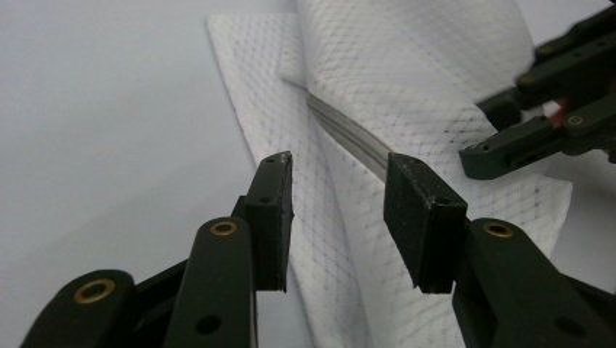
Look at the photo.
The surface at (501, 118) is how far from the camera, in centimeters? 17.2 cm.
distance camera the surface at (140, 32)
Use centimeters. Close to 18.9 cm.
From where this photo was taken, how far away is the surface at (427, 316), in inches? Depth: 4.8 in.
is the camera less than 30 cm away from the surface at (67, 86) yes
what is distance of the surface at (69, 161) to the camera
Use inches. 5.8 in, roughly.
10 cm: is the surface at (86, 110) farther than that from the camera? yes
